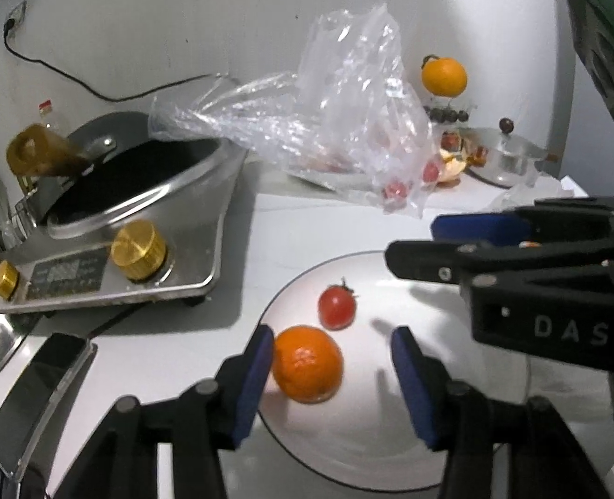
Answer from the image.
[INFO] point [554, 115] camera depth: 61 centimetres
[INFO] point [306, 437] distance from lens: 13 centimetres
[INFO] point [463, 202] z distance from camera: 35 centimetres
